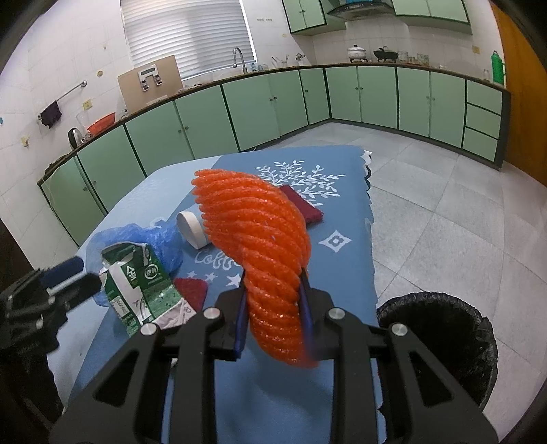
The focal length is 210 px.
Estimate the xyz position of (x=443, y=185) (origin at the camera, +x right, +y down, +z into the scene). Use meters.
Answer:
(1.103, -0.247, 1.024)

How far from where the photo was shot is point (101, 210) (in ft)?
4.004

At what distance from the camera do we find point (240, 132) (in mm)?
1794

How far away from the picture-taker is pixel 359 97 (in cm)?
188.4

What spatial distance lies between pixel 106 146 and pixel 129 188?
1.339 ft

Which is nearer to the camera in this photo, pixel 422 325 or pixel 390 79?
pixel 422 325

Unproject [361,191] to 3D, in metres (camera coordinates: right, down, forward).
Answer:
(0.126, -0.046, 0.284)

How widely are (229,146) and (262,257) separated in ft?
6.230

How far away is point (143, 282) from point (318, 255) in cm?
17.7

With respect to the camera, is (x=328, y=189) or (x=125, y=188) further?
(x=125, y=188)

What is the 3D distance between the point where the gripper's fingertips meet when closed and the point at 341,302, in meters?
0.069

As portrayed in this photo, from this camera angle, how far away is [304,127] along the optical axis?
2220 millimetres

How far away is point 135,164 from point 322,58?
2.860 meters

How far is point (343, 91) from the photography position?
199.9 cm

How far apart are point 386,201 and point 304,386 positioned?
1.111 metres

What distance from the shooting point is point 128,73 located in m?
1.084

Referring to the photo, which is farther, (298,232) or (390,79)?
(390,79)

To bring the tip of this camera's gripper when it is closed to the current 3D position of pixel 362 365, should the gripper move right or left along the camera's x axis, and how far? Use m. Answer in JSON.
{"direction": "right", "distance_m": 0.025}

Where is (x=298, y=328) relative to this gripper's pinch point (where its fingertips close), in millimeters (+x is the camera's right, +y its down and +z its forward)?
(10, 14, -39)

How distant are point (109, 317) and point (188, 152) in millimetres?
1673

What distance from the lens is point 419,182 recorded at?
1099 mm

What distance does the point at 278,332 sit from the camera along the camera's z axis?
0.086 metres

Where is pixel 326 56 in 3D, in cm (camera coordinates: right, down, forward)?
(74.5, -243.5, 227.1)

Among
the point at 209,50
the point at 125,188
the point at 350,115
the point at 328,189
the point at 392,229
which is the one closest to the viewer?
the point at 328,189

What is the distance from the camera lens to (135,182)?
137.5 cm

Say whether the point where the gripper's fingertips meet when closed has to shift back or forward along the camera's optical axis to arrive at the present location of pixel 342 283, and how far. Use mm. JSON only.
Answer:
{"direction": "forward", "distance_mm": 45}

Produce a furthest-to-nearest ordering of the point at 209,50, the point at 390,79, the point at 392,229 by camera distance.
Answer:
the point at 209,50 → the point at 390,79 → the point at 392,229
